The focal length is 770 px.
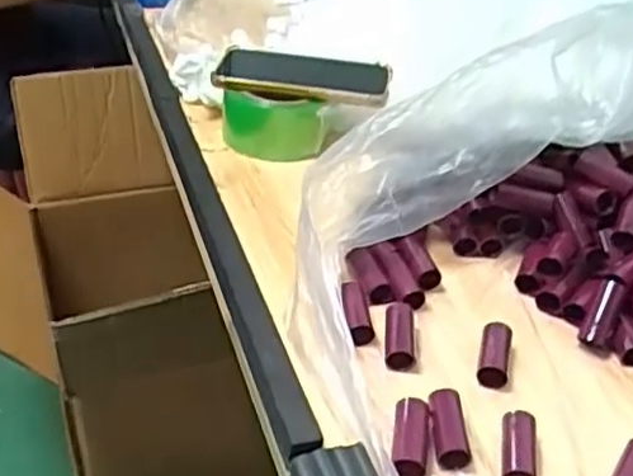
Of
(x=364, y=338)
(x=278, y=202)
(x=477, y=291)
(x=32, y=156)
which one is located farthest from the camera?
(x=32, y=156)

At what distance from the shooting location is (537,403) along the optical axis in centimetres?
51.2

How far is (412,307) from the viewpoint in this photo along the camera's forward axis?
1.857 feet

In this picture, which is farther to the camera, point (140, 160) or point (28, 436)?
point (28, 436)

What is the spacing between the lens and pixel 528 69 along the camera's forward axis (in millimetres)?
593

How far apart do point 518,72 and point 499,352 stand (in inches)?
8.49

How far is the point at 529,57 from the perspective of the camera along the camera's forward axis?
58.6cm

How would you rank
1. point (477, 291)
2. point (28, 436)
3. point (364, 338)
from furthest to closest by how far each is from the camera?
point (28, 436) → point (477, 291) → point (364, 338)

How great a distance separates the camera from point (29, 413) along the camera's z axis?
1.185 meters

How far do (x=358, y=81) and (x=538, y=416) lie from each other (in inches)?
15.49

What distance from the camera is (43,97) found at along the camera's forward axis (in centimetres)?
94.5

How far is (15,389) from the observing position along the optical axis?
120.9 centimetres

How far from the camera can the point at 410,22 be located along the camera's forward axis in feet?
3.820

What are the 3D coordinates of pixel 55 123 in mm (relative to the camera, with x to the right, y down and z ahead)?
(-339, -148, 978)

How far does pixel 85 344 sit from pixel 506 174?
15.42 inches

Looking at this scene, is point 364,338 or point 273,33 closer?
point 364,338

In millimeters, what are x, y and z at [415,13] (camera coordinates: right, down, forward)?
(149, -338, 1153)

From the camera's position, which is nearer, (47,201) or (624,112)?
(624,112)

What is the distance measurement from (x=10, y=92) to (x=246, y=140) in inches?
14.14

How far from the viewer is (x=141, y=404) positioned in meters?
0.802

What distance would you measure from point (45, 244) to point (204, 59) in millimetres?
421

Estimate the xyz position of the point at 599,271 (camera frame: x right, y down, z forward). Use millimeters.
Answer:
(216, 25, 598)

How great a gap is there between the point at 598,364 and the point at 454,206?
0.153 meters
